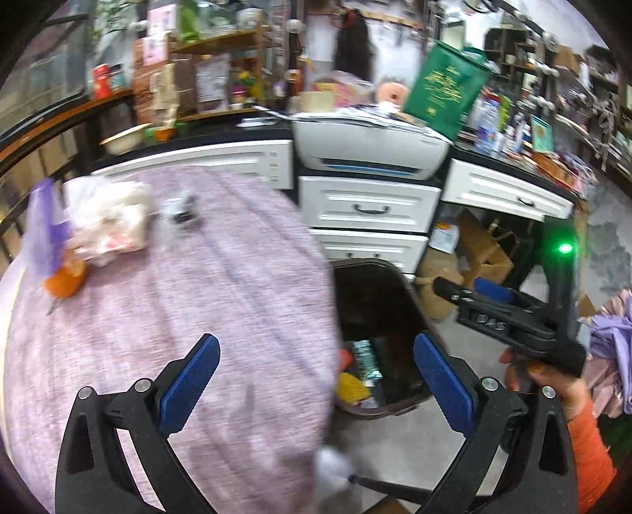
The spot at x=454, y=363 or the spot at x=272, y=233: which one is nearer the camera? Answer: the spot at x=454, y=363
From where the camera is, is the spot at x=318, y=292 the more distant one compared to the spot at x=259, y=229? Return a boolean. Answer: false
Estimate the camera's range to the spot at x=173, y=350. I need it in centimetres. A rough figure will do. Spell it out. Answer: sixteen centimetres
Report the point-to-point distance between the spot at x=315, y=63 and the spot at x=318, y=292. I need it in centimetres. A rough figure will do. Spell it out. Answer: ninety centimetres
